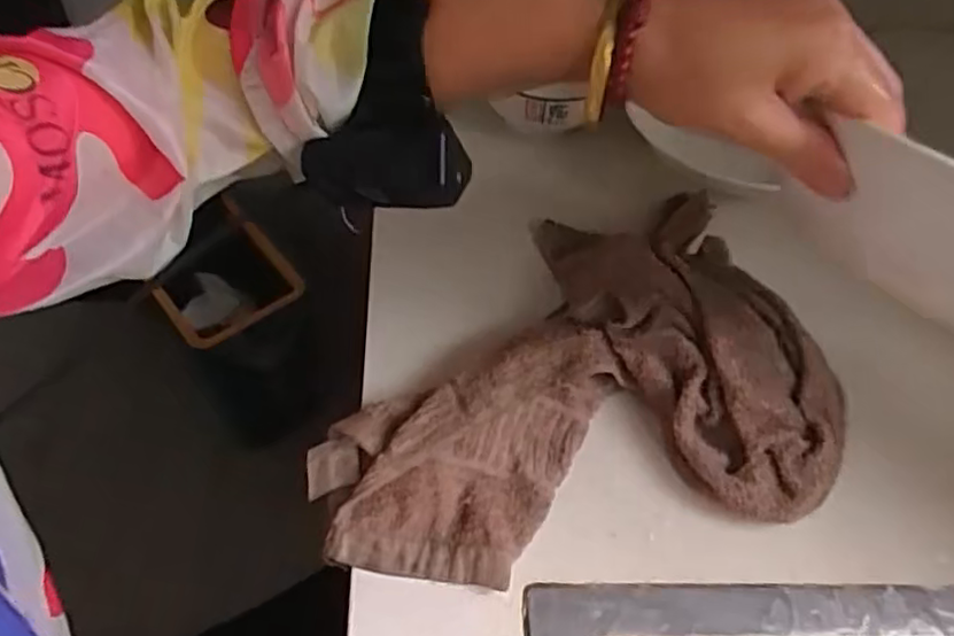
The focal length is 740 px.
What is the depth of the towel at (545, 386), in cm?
44.4
